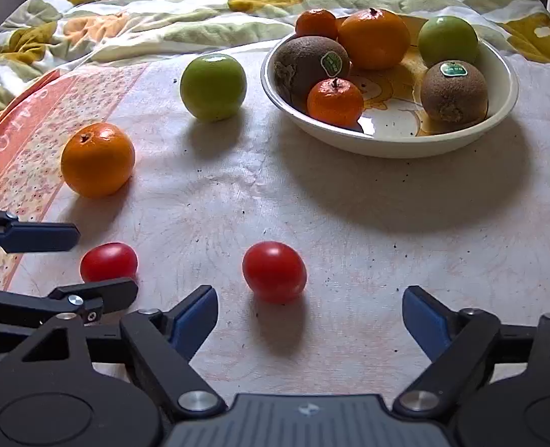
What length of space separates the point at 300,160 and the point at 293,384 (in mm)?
151

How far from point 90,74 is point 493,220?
0.47 metres

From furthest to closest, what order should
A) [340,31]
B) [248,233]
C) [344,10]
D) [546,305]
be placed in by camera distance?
[344,10]
[340,31]
[248,233]
[546,305]

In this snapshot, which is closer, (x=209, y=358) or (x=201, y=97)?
(x=209, y=358)

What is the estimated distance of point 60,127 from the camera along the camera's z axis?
1.155 ft

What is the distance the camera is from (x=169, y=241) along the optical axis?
0.23 meters

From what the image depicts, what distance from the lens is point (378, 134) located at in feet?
0.83

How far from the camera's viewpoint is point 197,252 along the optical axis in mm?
225

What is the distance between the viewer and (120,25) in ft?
3.13

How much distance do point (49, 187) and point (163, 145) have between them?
0.12 metres

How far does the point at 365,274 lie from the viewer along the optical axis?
198 mm

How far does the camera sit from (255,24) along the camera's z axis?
788mm

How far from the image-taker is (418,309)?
0.11m

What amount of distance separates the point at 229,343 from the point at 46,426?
0.14 m

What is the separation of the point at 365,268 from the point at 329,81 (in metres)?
0.13

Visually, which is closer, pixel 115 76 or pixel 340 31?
pixel 340 31

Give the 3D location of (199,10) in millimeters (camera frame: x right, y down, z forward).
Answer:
(-220, -584, 909)

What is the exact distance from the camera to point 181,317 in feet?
0.35

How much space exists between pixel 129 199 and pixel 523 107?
328 millimetres

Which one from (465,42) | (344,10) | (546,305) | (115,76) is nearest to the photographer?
(546,305)

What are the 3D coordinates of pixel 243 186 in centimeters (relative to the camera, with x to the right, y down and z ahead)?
(-2.1, -2.5, 25.2)

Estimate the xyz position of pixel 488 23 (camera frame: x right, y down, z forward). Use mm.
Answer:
(457, -432, 637)
